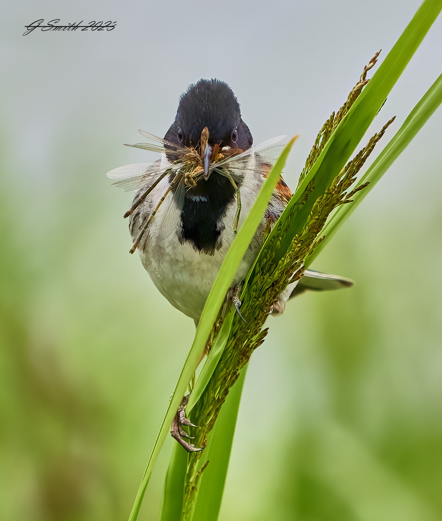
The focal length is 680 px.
Q: From this photo, how wide is the bird?
A: 5.0 centimeters.
